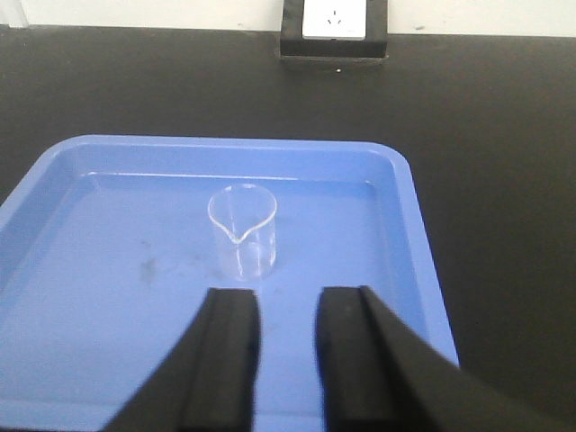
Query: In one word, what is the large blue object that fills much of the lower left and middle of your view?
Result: Tray
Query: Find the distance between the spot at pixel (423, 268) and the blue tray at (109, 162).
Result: It's about 11.8 in.
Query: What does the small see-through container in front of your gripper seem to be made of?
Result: It seems to be made of clear plastic or glass.
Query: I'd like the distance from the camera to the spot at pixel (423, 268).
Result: It's 11.3 in away.
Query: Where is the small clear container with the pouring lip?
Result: In the blue tray
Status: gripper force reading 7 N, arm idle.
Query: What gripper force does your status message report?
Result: 7 N
